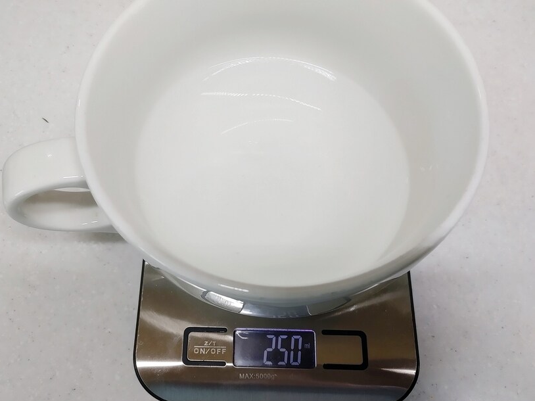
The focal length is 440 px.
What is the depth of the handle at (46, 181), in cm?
21.0
